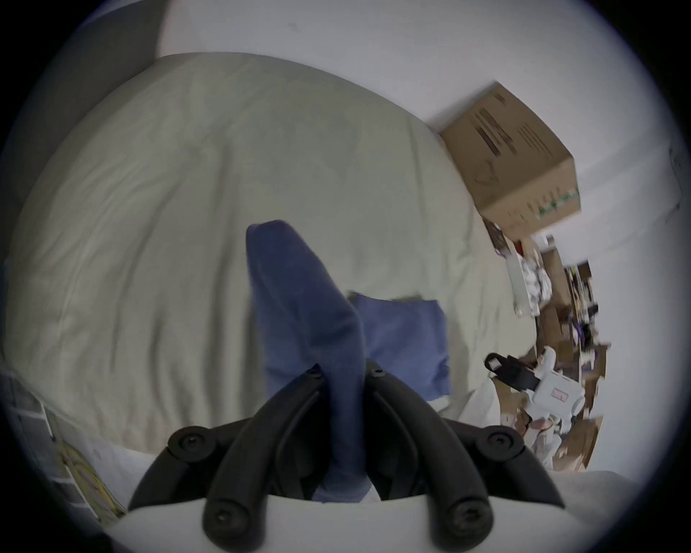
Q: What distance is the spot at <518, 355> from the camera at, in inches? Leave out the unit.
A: 22.4
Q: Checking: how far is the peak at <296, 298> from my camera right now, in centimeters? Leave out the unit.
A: 11.4
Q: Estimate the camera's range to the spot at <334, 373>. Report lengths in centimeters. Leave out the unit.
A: 9.2
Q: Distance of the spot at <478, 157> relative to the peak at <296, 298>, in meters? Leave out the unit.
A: 1.007
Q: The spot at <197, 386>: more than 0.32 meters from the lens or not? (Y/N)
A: N
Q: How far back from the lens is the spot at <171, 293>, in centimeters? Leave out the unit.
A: 19.1
